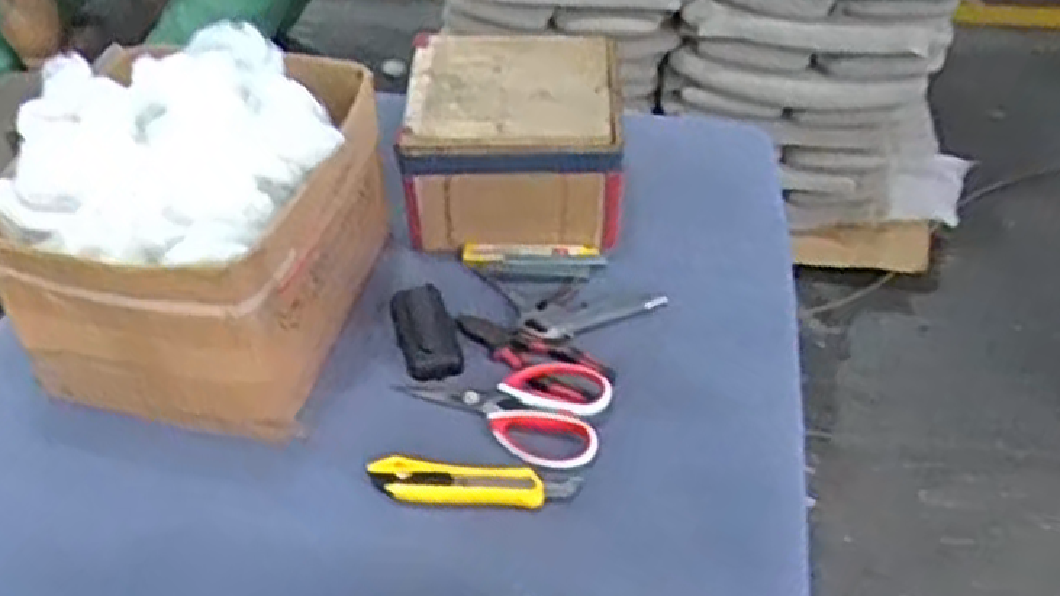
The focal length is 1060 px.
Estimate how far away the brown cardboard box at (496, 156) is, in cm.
108.7
